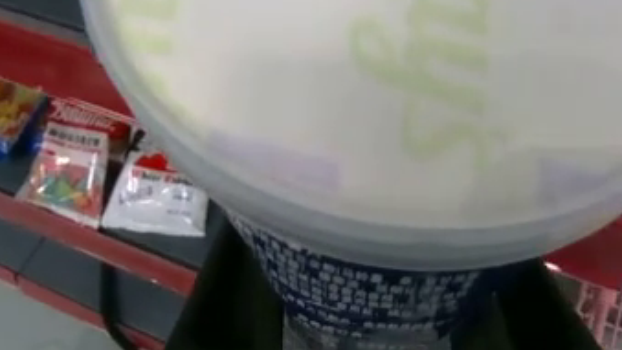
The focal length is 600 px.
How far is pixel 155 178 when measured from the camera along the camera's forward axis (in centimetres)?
75.0

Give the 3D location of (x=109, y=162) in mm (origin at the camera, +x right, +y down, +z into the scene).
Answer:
(-264, -16, 779)

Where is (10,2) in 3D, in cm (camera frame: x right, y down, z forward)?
(-17.9, -10.2, 35.6)

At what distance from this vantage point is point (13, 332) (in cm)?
121.2

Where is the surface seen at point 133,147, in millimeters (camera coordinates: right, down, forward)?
(-230, -34, 770)

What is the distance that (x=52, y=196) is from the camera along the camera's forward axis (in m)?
0.781

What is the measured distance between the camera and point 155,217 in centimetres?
74.5

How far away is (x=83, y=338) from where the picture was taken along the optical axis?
46.77 inches

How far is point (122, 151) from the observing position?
30.83 inches

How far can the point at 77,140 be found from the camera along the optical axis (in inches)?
30.89

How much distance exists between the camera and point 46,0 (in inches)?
13.93

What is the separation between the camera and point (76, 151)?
2.567 ft
